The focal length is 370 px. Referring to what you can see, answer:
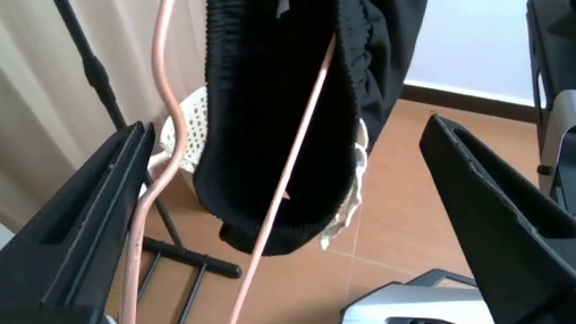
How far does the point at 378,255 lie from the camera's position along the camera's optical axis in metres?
1.28

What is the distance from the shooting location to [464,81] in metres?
1.55

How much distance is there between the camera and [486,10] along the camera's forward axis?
1307mm

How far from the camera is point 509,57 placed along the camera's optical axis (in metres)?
1.42

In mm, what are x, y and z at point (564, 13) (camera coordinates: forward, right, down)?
(445, 323, -176)

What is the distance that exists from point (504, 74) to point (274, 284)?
1187mm

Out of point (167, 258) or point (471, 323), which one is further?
point (167, 258)

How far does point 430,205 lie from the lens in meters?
1.39

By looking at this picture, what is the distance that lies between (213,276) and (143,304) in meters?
0.24

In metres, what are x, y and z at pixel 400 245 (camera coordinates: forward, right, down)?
(1.304, 0.386, 0.284)

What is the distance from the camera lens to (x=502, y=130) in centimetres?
157.0

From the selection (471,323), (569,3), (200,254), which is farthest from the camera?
(200,254)

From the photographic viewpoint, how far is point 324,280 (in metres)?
1.24

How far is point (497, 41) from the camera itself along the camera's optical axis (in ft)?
4.54

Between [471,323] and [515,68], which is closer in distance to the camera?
[471,323]

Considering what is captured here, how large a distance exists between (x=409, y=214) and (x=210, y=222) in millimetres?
729

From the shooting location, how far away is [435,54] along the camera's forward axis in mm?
1491

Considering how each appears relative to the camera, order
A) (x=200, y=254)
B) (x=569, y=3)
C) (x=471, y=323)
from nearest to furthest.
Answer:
(x=569, y=3) < (x=471, y=323) < (x=200, y=254)

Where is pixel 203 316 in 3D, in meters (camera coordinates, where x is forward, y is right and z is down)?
(1.173, -0.270, 0.494)

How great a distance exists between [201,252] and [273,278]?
270 mm

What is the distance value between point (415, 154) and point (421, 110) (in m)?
0.26

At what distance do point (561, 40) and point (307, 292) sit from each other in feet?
3.29

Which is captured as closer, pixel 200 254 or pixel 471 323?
pixel 471 323
